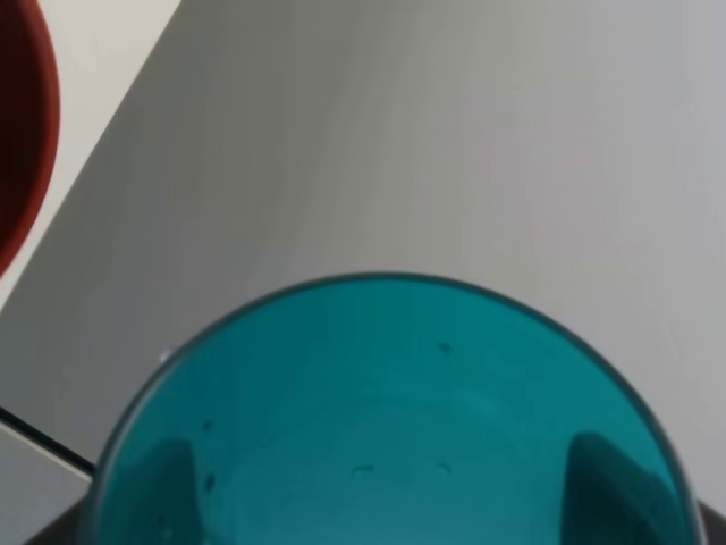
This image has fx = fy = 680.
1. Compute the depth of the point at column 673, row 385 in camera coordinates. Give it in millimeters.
About 390 mm.
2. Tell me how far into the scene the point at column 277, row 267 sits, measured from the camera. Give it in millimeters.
Looks like 381 mm.
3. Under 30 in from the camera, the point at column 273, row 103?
Yes
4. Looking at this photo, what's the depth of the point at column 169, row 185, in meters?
Estimated at 0.374 m.
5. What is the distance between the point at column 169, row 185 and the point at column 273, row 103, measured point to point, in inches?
Roughly 2.9 in.
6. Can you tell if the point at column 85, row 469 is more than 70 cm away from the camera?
No
